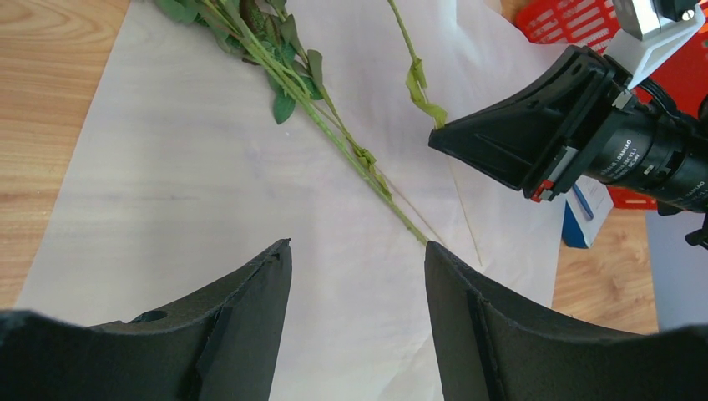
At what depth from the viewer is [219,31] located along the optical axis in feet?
0.931

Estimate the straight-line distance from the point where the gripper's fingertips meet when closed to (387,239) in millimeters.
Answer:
225

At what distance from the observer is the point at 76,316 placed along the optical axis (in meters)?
0.232

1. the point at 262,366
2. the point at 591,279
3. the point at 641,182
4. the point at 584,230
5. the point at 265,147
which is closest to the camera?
the point at 262,366

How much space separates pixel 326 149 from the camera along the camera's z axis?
0.346 meters

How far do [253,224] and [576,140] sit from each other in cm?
24.9

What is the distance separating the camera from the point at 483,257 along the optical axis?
446 mm

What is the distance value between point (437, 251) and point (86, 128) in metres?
0.256

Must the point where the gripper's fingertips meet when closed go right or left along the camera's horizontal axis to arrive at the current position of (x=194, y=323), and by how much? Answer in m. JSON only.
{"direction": "left", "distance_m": 0.029}

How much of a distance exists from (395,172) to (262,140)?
14.4 centimetres

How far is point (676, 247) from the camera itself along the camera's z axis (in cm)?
70.5

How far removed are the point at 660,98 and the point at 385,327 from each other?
291 mm

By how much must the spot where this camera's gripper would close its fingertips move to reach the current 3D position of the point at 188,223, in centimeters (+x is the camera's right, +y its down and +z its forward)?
(-13.0, -0.3, 12.4)

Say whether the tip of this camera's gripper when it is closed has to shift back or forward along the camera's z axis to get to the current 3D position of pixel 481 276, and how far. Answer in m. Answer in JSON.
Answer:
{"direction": "back", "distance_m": 0.047}

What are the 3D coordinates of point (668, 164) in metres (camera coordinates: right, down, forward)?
(0.209, -0.027, 0.242)

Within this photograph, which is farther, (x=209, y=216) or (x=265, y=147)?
(x=265, y=147)

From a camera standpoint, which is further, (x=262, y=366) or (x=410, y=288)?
(x=410, y=288)

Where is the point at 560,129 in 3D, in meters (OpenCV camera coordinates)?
(0.135, -0.050, 0.241)

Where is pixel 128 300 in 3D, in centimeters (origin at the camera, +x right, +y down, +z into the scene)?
(-16.1, 6.7, 24.8)

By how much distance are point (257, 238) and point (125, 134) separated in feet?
0.403

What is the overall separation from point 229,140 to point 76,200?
0.368 feet

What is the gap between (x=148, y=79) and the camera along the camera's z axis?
26.9cm

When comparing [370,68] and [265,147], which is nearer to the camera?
[265,147]

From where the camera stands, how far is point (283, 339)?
0.992 feet

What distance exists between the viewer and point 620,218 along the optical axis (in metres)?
0.659

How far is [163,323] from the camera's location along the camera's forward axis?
0.066m

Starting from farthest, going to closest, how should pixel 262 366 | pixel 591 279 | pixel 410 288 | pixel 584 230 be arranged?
1. pixel 591 279
2. pixel 584 230
3. pixel 410 288
4. pixel 262 366
